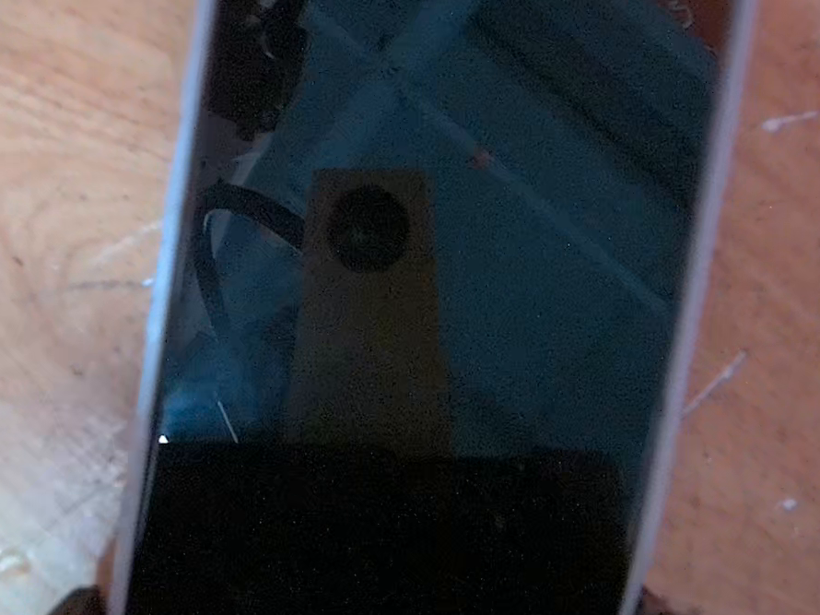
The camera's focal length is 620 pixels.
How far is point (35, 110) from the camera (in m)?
0.095
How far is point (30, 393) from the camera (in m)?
0.097
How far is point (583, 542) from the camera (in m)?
0.087
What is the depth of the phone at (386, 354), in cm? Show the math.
True span ≈ 7.5 cm
Edge pixels: (151, 317), (678, 400)
Apparent span = √((678 - 151)² + (400 - 317)²) = 533 px
Depth = focal length × true span / apparent span = 620 × 7.5 / 533 = 8.7 cm
